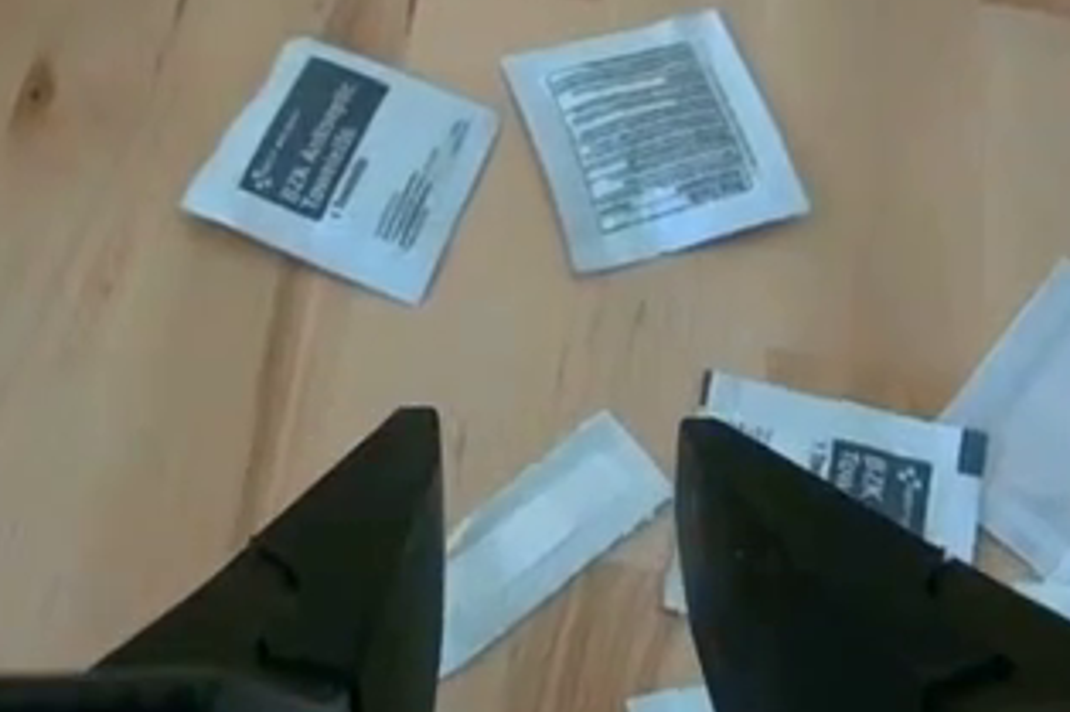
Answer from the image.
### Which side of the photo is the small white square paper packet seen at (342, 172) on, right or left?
left

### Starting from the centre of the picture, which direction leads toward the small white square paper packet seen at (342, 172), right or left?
left

